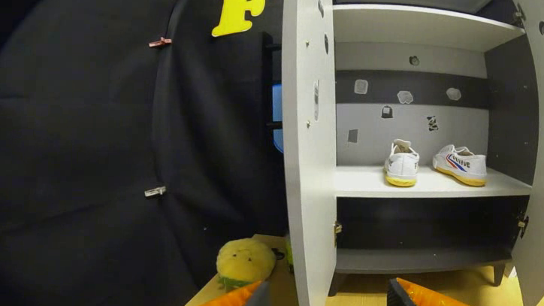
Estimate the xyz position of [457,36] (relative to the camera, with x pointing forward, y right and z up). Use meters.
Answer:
(0.449, 0.483, 0.399)

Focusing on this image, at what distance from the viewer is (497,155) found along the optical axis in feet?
1.54

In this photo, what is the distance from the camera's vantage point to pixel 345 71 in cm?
68.8

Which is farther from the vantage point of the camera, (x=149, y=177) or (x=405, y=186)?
(x=149, y=177)

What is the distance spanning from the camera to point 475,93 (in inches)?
21.00

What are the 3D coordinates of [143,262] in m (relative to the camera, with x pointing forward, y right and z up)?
(0.798, -0.562, -0.476)

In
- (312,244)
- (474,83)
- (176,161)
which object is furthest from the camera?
(176,161)

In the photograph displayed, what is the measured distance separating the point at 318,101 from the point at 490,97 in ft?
2.12

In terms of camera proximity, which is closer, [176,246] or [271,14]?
[271,14]

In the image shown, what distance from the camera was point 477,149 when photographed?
546 mm

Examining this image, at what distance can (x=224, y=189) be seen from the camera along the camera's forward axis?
0.95 m

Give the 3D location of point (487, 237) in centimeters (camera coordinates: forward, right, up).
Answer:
(40.9, 56.5, -25.3)

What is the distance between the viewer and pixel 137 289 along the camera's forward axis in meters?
0.72

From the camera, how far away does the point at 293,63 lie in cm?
20.6

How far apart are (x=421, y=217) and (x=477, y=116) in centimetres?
42.2

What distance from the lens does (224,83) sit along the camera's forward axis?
915 mm

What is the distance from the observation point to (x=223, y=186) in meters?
0.95

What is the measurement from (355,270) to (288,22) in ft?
1.68

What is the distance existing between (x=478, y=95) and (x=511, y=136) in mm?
209

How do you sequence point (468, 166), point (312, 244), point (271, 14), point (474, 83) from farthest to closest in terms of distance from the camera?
point (271, 14), point (474, 83), point (468, 166), point (312, 244)

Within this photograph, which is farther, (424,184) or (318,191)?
(424,184)

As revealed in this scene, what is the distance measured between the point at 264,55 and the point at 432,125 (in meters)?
0.66

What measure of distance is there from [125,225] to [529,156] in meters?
1.29
